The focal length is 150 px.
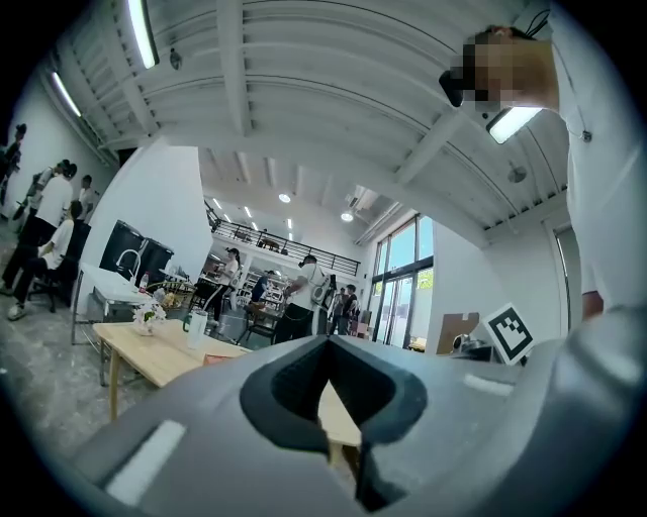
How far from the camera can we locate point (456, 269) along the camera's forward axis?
2.38 meters

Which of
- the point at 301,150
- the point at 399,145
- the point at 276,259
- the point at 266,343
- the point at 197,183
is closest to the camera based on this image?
the point at 399,145

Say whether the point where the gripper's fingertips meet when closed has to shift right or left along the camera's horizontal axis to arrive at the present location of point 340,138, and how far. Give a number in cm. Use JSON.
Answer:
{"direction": "right", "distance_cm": 14.1}

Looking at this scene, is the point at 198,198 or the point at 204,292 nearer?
the point at 204,292

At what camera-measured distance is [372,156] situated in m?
1.46

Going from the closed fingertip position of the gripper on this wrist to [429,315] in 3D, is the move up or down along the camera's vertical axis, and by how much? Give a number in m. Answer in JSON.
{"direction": "down", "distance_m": 1.223}

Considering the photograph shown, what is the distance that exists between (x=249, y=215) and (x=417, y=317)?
26.377 ft

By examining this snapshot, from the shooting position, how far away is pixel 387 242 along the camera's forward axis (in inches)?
232.57

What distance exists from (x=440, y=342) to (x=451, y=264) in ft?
4.99

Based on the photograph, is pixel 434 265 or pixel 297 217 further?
pixel 297 217

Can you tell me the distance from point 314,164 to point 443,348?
3.21 meters

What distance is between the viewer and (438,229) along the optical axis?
121.55 inches

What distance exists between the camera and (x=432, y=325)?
2507 millimetres

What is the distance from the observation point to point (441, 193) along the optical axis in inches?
62.96

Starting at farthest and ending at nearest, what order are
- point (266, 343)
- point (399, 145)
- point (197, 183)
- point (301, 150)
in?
1. point (197, 183)
2. point (266, 343)
3. point (301, 150)
4. point (399, 145)

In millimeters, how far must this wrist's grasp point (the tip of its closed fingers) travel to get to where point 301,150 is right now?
1850

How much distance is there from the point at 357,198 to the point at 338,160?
3674 mm

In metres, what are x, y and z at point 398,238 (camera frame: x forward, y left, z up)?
(5.340, -2.703, 0.823)

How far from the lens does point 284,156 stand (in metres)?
1.46

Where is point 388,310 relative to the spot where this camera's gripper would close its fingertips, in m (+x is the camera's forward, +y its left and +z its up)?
(4.530, -2.027, -1.566)

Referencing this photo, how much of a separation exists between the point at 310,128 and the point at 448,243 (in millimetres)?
3240

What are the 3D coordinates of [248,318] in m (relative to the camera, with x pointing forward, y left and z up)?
(1.936, 1.092, -0.813)

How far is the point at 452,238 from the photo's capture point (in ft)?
8.66

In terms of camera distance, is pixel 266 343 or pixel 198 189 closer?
pixel 266 343

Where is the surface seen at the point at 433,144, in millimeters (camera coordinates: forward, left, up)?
(971, -927, 1008)

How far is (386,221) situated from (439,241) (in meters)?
2.91

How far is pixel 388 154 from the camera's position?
54.68 inches
